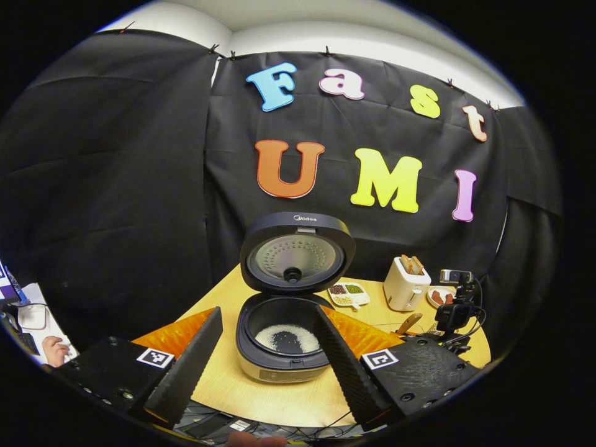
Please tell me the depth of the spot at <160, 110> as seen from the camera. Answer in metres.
0.545 metres
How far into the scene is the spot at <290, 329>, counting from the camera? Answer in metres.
0.436 metres
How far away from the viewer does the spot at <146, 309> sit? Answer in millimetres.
670 millimetres
